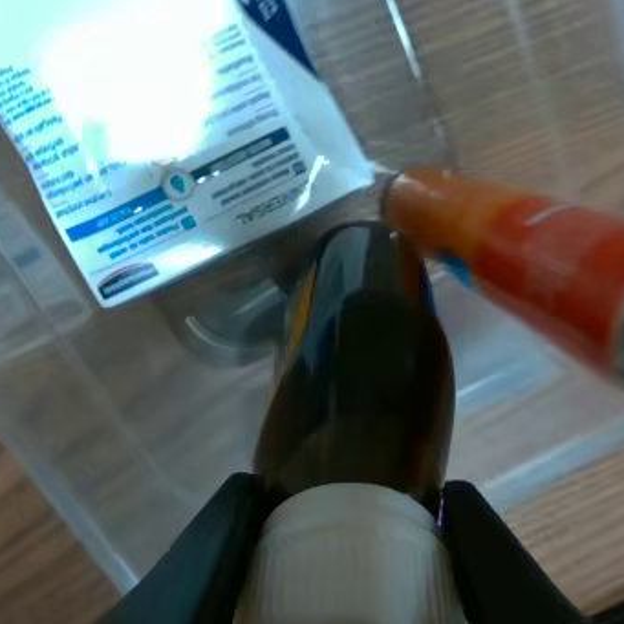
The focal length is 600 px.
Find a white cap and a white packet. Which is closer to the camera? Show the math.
White cap: at (352, 566), depth ≈ 6.7 cm
White packet: at (136, 64), depth ≈ 13.7 cm
Compare the depths: 6.7 < 13.7
Answer: white cap
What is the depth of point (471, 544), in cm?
7.2
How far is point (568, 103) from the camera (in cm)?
20.5
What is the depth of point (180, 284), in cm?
20.0
